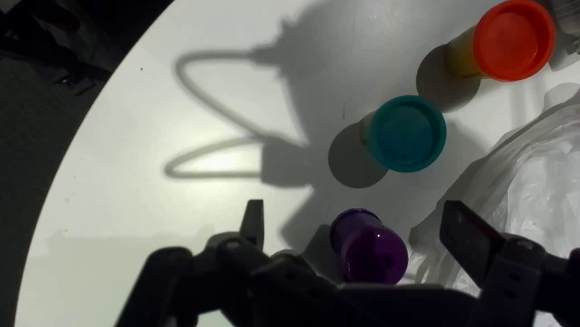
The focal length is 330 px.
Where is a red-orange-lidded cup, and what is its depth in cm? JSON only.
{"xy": [514, 41], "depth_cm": 21.9}
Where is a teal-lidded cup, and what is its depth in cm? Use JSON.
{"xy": [407, 134], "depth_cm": 22.1}
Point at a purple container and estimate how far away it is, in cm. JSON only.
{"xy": [374, 250], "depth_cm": 22.1}
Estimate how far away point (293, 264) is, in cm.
9.8
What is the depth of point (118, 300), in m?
0.279
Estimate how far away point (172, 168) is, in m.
0.266
